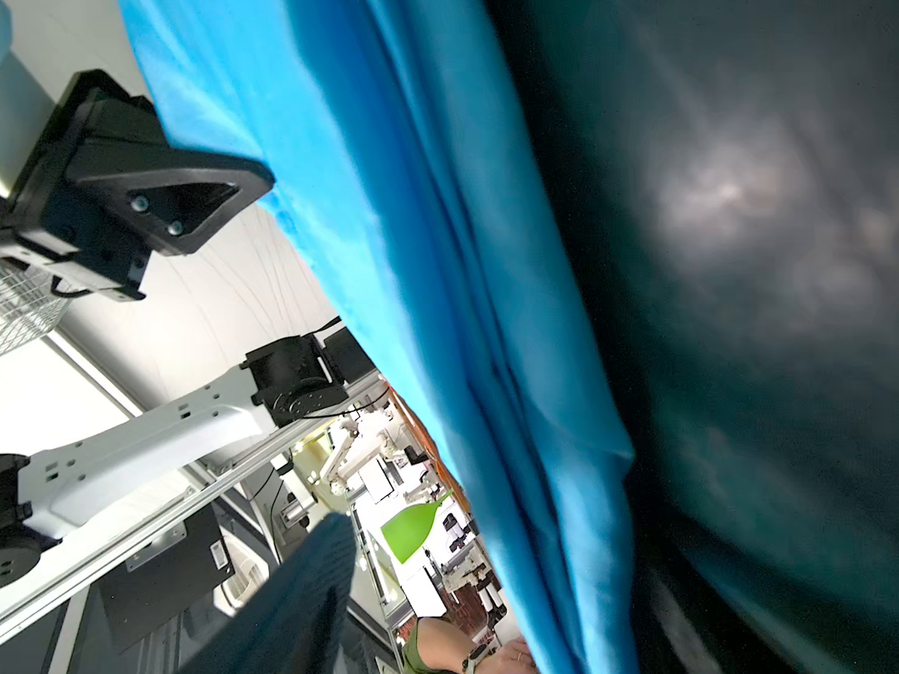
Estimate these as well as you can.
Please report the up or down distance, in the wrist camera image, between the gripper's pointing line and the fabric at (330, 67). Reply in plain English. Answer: Offset is 9.1 cm up.
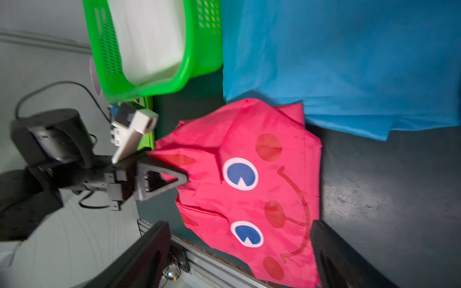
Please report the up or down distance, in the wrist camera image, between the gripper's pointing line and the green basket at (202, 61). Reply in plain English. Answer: Offset is 8.1 cm up.
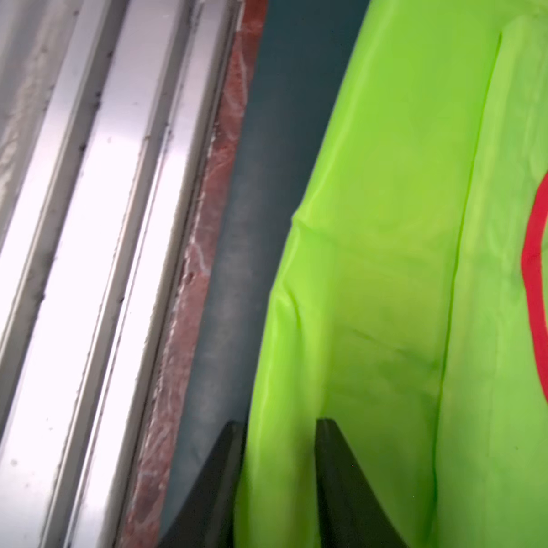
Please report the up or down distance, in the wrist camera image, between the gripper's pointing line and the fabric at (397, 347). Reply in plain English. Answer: Offset is 1.6 cm up.
